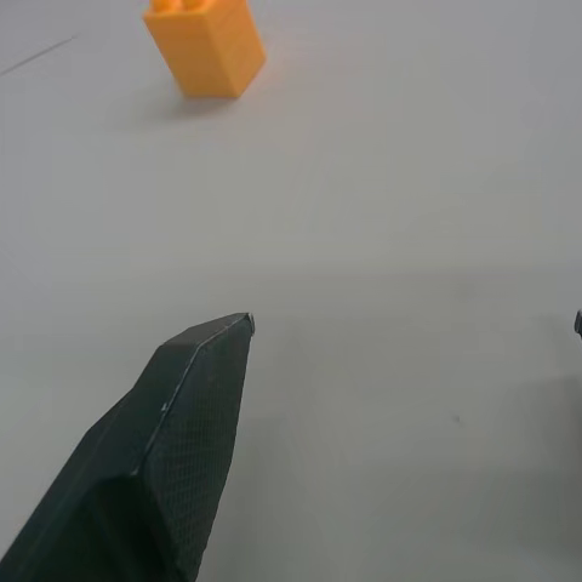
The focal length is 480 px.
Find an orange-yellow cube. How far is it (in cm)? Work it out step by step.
Pixel: (206, 45)
Opposite edges: (159, 49), (263, 49)
Span in pixels = 263 - 159 = 104 px
Actual span ~ 4.6 cm
Distance from the camera = focal length * actual span / span in pixels = 480 * 4.6 / 104 = 21.2 cm
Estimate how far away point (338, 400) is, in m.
0.116
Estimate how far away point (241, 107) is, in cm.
21.2
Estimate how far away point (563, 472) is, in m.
0.093
